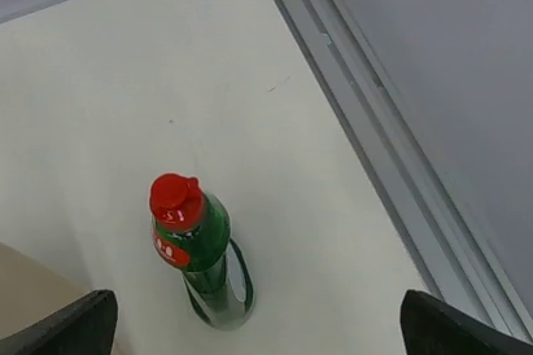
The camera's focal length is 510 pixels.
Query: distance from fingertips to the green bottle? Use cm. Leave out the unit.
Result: 14.4
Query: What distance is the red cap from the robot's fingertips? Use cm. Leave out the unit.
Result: 13.7
